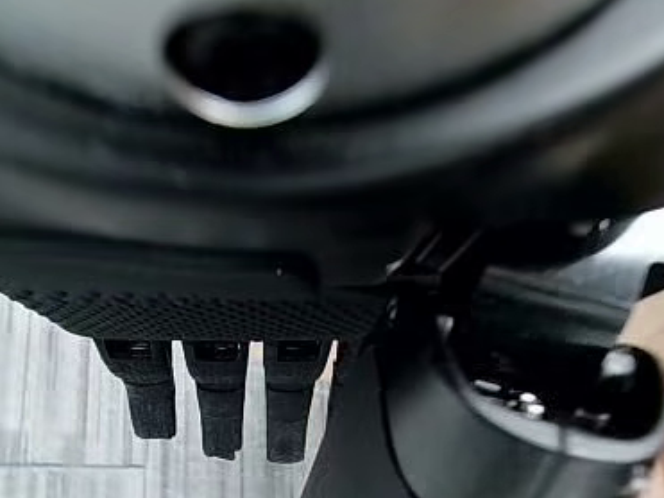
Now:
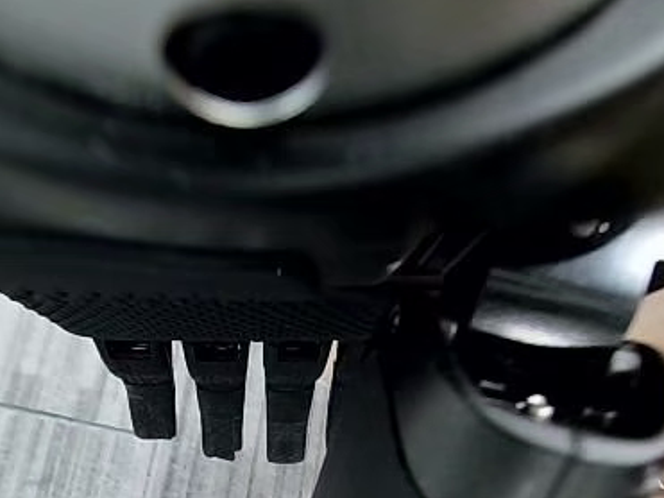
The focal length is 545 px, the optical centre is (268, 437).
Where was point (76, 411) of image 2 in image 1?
[64, 457]
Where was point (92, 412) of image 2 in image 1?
[79, 456]
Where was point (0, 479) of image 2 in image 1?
out of view
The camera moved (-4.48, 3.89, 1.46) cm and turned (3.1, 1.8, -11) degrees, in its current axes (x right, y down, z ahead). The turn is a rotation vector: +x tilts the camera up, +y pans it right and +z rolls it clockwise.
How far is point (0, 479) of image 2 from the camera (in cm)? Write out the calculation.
Match in image 1: out of view, so can't triangulate
Depth by eye ≈ 59.1 cm
